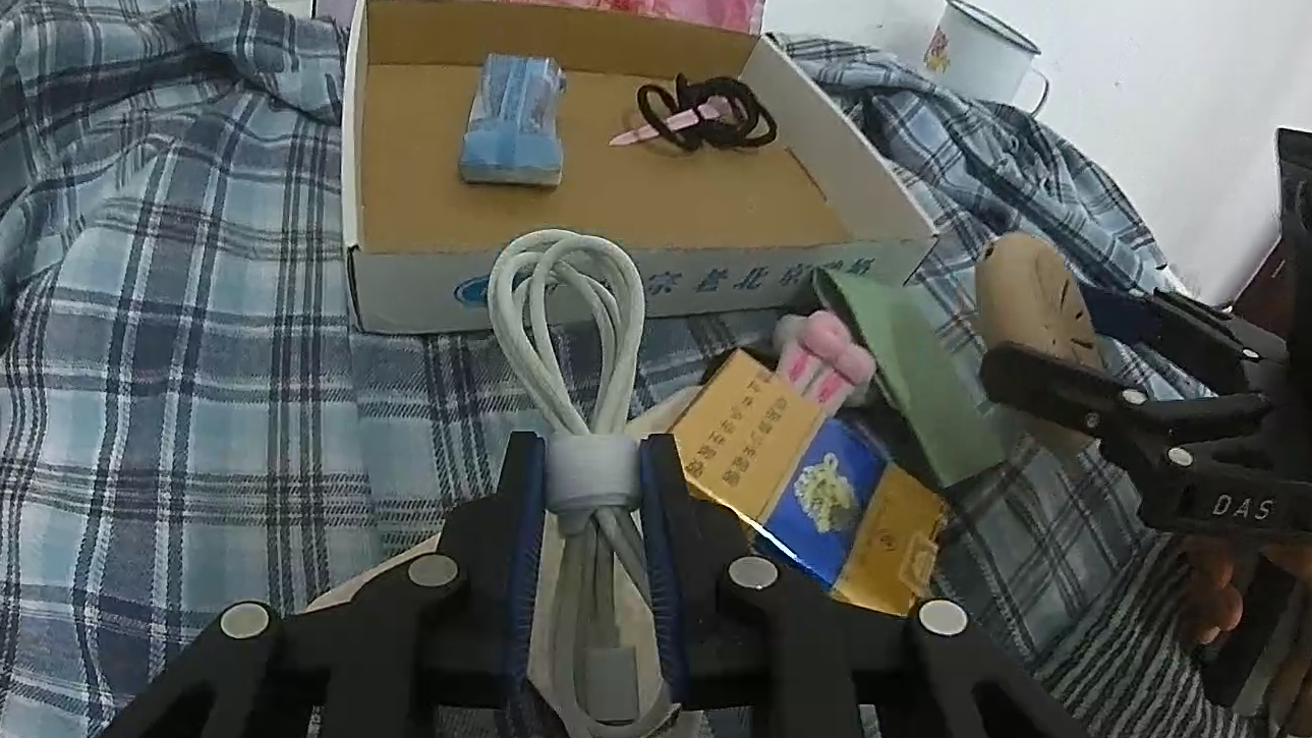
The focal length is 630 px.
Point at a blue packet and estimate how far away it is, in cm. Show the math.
Location: (509, 143)
Edge pixels: (469, 117), (555, 121)
Size in the image = sqrt((555 - 469)^2 + (121 - 117)^2) = 86 px
Real size: about 3.5 cm
Distance = focal length * real size / size in the image = 630 * 3.5 / 86 = 25.6 cm
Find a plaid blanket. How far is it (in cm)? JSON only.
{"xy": [84, 404], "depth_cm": 15.0}
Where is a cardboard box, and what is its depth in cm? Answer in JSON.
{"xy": [407, 262], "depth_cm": 17.2}
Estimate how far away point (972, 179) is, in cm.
35.4
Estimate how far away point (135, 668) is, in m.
0.105
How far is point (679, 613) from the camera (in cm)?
7.6
